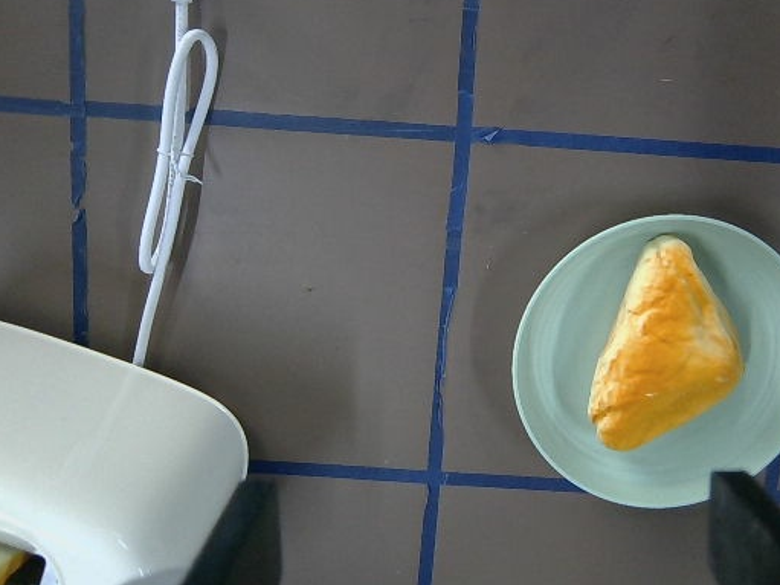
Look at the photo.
> The plate near (571, 313): how far in front of the fingers, along the direction the hand points?
(A) 30.3 centimetres
(B) 18.1 centimetres
(C) 10.9 centimetres
(D) 6.5 centimetres
(A)
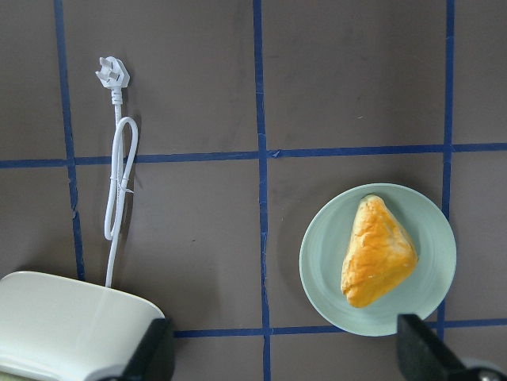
> The plate near (421, 293): how far in front of the fingers, along the direction the hand points?
(A) 61.2 centimetres
(B) 30.9 centimetres
(B)
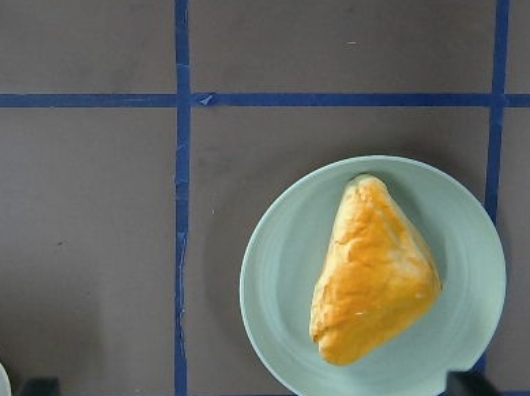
> The plate near (403, 373): how far in front of the fingers, along the direction the hand points?
(A) 31.5 centimetres
(B) 65.7 centimetres
(A)
